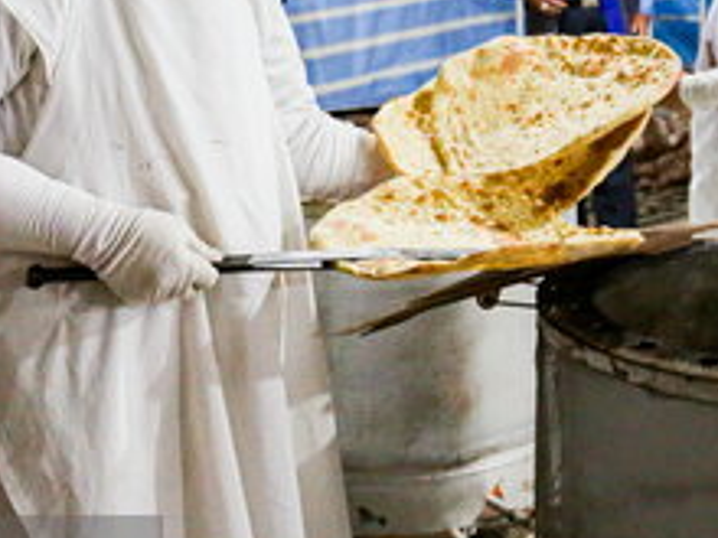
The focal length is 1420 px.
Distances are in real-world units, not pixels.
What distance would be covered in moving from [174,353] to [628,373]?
650 millimetres

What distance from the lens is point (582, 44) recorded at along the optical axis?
2.61m

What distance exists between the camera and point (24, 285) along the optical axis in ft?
6.41

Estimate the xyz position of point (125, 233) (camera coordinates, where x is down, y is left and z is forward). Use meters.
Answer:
(-0.05, 0.30, 1.87)

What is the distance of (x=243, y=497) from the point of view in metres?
2.09

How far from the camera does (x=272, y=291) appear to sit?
2.12 metres

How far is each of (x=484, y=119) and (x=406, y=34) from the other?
6644 mm

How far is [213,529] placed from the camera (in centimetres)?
208

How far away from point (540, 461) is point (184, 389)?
1.79 ft

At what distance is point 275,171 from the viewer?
217cm

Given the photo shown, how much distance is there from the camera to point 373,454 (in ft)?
10.5

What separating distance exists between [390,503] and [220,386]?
1.25 meters

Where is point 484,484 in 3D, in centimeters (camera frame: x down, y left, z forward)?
(50, -29, 329)

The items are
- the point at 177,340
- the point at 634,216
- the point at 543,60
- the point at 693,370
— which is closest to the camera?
the point at 693,370

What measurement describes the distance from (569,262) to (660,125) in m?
6.00

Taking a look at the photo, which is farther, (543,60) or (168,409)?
(543,60)

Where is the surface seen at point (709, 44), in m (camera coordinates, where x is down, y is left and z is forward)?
(-0.63, -0.98, 3.87)

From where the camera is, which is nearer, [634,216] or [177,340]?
[177,340]

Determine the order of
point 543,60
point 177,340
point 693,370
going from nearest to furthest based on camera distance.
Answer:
point 693,370
point 177,340
point 543,60

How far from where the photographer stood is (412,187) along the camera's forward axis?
2.22m

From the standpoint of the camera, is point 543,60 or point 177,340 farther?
point 543,60

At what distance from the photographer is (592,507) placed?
1.95m

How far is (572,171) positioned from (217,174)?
588 millimetres
